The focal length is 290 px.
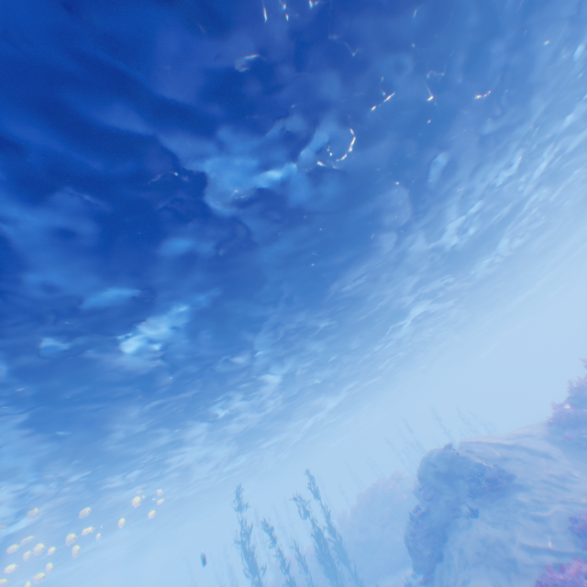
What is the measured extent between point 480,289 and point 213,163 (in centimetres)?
2767

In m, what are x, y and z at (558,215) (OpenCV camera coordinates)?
(20.02, -5.86, 22.20)

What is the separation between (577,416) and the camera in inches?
539

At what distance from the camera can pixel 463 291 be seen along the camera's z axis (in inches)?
985

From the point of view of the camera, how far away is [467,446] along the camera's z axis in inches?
600

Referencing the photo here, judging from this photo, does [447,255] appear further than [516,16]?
Yes

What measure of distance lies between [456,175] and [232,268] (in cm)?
1010

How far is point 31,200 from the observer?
6078mm

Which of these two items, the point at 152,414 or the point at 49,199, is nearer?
the point at 49,199

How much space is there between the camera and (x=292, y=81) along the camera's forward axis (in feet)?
22.1

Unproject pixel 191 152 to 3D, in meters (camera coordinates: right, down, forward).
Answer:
(-2.38, -3.28, 6.84)

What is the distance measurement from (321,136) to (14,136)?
6.61 metres

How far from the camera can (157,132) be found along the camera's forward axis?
624 cm

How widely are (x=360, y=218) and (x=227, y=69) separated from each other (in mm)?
6994

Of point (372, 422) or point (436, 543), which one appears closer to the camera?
point (436, 543)

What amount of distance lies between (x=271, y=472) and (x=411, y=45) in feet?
186

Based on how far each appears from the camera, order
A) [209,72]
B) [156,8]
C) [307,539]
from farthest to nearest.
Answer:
[307,539] > [209,72] > [156,8]

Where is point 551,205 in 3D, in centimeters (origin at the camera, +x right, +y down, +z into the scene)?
(1763, -598, 2005)

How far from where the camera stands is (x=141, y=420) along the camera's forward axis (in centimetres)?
1520

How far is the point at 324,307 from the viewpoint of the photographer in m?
15.5

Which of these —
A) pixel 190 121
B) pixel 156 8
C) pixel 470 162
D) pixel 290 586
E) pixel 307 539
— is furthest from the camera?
pixel 307 539

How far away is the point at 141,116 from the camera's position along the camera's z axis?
5.91 metres

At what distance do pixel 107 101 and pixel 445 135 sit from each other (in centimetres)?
1023
